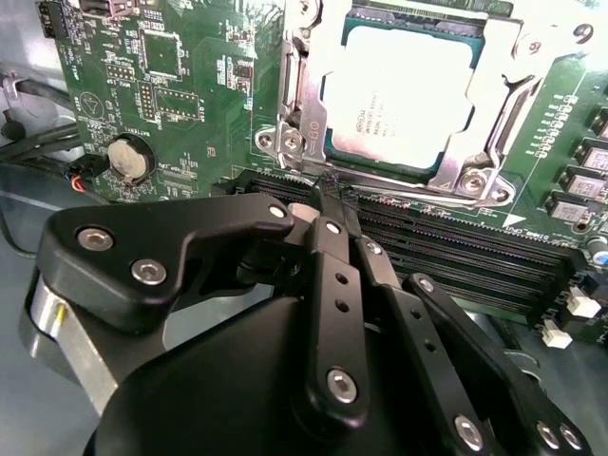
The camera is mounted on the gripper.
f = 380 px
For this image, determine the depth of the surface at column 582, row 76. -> 11.4 centimetres
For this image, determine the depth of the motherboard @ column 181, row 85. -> 15.3 centimetres
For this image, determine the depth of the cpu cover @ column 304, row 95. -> 13.4 centimetres
